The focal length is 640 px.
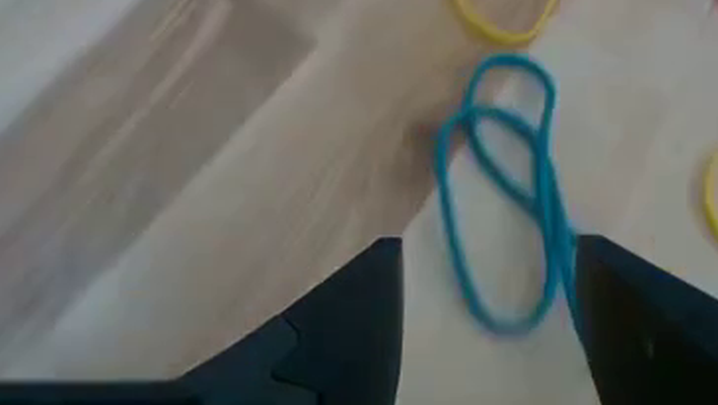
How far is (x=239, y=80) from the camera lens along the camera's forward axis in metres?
0.15

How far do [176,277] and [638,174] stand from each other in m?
0.12

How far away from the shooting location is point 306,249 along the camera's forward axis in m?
0.14

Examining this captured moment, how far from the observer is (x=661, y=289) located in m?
0.08

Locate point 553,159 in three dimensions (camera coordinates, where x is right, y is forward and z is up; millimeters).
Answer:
(51, 163, 11)

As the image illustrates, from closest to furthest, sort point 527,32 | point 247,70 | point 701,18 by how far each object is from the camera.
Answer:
point 247,70 → point 527,32 → point 701,18

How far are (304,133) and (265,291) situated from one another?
37mm

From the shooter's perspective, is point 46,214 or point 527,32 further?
point 527,32

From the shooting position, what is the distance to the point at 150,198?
13.7 centimetres

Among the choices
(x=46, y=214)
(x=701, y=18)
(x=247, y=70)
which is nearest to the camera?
(x=46, y=214)

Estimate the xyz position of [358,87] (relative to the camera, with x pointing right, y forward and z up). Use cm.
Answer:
(0.0, 15.7, 2.8)

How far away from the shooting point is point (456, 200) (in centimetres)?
15.3

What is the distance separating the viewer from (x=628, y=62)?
181 millimetres

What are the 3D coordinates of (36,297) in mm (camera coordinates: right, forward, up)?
(-58, 126, -17)

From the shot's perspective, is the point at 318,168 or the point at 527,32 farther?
the point at 527,32

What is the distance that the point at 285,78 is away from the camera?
0.503 ft

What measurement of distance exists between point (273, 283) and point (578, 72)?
10.4 cm

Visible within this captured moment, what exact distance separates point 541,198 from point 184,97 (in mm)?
88

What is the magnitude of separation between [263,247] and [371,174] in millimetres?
30

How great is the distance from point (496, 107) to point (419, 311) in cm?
5.8

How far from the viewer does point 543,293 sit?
149 millimetres

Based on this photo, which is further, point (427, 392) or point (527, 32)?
point (527, 32)

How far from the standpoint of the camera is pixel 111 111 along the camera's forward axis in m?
0.14
